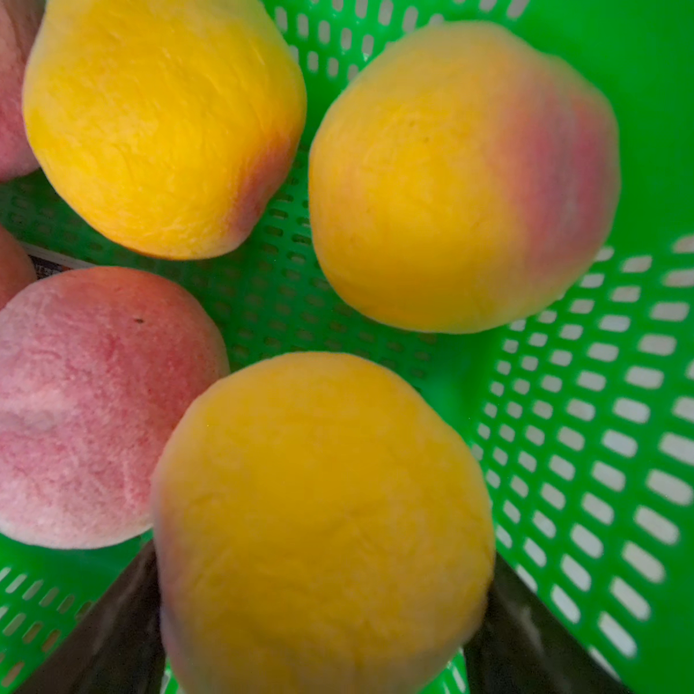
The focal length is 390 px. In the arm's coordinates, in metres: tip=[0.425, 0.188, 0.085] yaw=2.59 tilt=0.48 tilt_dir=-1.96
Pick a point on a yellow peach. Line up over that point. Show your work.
Yellow peach: at (321, 510)
Spot straight below the gripper: (311, 556)
Error right in the image ≈ 0.004 m
Error up in the image ≈ 0.021 m
Image right, in the arm's axes = (cos(yaw), sin(yaw)) = (cos(2.59), sin(2.59)) = (-0.852, 0.524)
Image up, in the arm's axes = (-sin(yaw), cos(yaw)) = (-0.524, -0.852)
Move = error right · image right + error up · image up = 0.004 · (-0.852, 0.524) + 0.021 · (-0.524, -0.852) = (-0.014, -0.016) m
New position = tip + move = (0.425, 0.188) + (-0.014, -0.016) = (0.411, 0.172) m
Length of the move = √((-0.014)² + (-0.016)²) = 0.021 m
Lined up before moving (within 0.02 m)? 0.021 ≥ 0.02, so no
